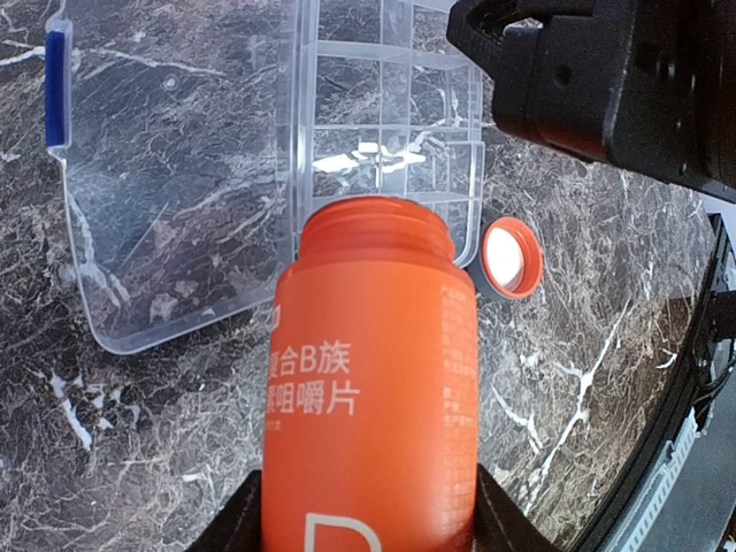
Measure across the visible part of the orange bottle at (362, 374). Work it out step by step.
Real size: about 4.4 cm
Opposite edges: (270, 373), (478, 376)
Apparent size = sqrt((478 - 270)^2 + (376 - 373)^2) = 208 px
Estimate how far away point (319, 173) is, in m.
0.21
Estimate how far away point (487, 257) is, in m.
0.22
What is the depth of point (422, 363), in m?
0.07
